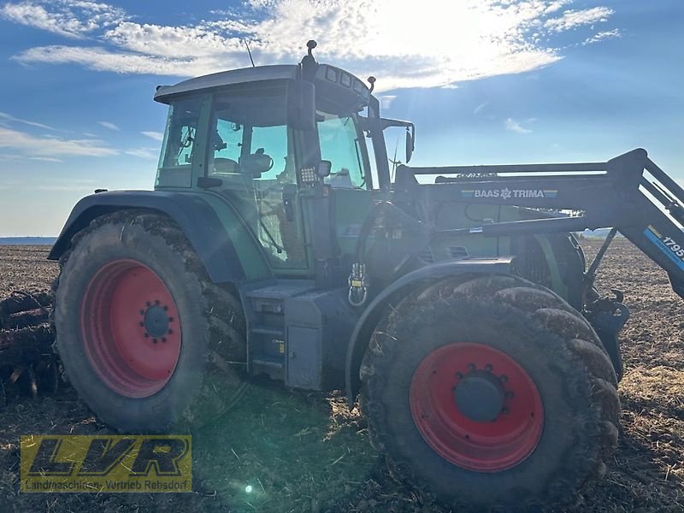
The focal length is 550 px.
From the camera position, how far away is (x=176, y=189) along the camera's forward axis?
4.98m

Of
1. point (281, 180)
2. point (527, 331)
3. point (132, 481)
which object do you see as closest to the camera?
point (527, 331)

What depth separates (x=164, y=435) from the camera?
437 cm

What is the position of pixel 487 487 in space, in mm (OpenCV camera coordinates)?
(825, 1308, 3133)

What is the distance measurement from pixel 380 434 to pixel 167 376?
2.16 meters

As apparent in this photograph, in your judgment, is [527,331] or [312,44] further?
[312,44]

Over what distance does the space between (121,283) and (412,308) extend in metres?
2.79

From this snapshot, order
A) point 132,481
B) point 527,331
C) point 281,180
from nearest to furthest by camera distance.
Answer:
point 527,331 < point 132,481 < point 281,180

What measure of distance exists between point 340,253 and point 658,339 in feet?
15.4

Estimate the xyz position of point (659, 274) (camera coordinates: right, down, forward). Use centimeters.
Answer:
(789, 44, 1377)

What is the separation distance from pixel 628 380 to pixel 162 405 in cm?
430

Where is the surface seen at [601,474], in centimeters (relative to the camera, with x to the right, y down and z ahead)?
(138, 116, 295)

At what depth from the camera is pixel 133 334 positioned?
16.1 ft

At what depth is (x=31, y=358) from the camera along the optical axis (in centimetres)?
518

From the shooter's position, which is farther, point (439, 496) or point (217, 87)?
point (217, 87)

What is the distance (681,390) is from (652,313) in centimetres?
391

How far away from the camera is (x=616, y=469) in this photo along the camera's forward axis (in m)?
3.68

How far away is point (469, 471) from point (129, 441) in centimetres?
270

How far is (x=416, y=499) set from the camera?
3359 mm

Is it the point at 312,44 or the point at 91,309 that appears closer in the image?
the point at 312,44

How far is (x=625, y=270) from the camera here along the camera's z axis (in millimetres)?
14789

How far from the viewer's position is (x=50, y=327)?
5078mm

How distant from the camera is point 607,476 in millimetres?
3541
